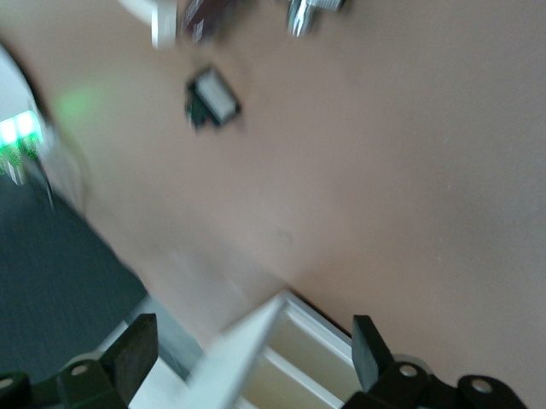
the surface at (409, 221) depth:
0.31 meters
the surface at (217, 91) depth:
0.31 meters
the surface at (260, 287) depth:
0.52 meters
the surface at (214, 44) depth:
0.29 meters
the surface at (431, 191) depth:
0.28 meters
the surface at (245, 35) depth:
0.27 meters
